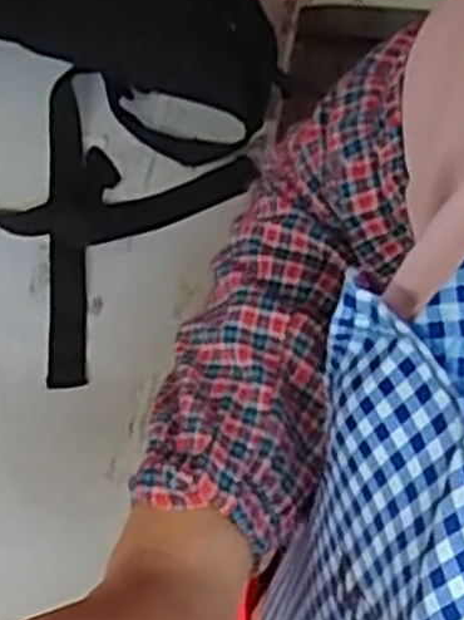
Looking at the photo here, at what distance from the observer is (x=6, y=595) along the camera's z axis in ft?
1.71

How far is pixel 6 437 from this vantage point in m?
0.56

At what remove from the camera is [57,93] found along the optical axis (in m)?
0.69

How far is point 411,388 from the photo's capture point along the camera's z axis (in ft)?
0.85

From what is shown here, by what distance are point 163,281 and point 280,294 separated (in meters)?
0.25

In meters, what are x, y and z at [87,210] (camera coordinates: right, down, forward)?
(-0.094, -0.064, 0.630)

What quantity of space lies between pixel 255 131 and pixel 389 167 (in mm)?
322

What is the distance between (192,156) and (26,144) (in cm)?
11.8

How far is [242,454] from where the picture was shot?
0.34 metres

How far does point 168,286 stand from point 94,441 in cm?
11.4

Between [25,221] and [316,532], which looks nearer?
[316,532]

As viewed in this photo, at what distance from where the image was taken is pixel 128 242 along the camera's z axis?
630mm

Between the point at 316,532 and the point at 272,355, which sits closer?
the point at 316,532

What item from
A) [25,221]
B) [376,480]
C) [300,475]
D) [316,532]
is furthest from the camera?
[25,221]

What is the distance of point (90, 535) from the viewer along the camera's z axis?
0.54 meters

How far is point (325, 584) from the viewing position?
1.026 feet

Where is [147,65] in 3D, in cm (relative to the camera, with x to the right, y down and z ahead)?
(-5.8, -16.5, 67.3)

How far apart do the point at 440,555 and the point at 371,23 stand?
0.59m

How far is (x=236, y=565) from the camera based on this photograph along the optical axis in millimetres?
315

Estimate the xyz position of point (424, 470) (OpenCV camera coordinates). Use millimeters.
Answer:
(50, 42, 255)

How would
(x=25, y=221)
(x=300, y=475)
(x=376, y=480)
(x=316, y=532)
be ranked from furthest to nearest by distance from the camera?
(x=25, y=221), (x=300, y=475), (x=316, y=532), (x=376, y=480)

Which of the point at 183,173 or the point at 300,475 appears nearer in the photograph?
the point at 300,475

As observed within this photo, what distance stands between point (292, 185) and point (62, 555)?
0.26m
